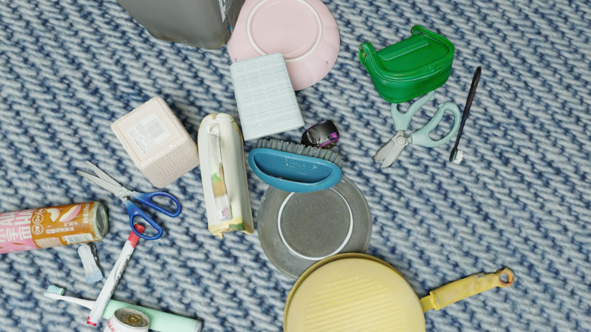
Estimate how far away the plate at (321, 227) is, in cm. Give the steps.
Opposite edges: (256, 227), (371, 227)
Actual size across the line of sight ≈ 17.4 cm
Size in pixels = 371 - 256 = 115 px
Focal length ≈ 420 px
Depth = focal length · actual size / size in pixels = 420 · 17.4 / 115 = 63.5 cm
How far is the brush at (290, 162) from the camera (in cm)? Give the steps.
Opposite edges: (248, 156), (342, 175)
Actual size across the line of sight ≈ 14.2 cm
Size in pixels = √((342 - 248)² + (175 - 156)²) = 96 px
Depth = focal length · actual size / size in pixels = 420 · 14.2 / 96 = 62.1 cm
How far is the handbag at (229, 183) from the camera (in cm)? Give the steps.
Opposite edges: (216, 113), (231, 231)
Actual size across the line of sight ≈ 16.0 cm
Size in pixels = √((231 - 216)² + (231 - 113)²) = 119 px
Depth = focal length · actual size / size in pixels = 420 · 16.0 / 119 = 56.5 cm
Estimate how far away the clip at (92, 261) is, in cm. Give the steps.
Opposite edges: (84, 243), (95, 282)
Actual size across the line of sight ≈ 5.8 cm
Size in pixels = √((95 - 84)² + (282 - 243)²) = 41 px
Depth = focal length · actual size / size in pixels = 420 · 5.8 / 41 = 59.4 cm
